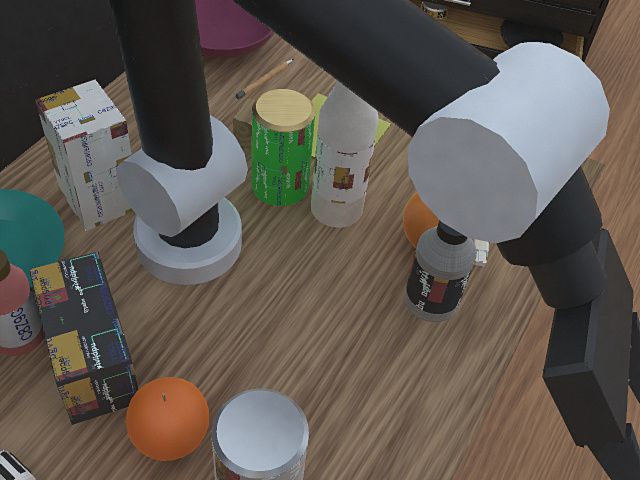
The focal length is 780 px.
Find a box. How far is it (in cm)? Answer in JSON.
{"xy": [84, 337], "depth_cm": 66.7}
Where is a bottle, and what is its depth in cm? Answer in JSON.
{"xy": [343, 157], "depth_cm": 78.6}
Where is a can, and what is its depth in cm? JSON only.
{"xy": [282, 146], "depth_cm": 80.6}
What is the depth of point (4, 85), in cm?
104.4
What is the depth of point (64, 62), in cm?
113.0
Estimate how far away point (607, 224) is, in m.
2.097
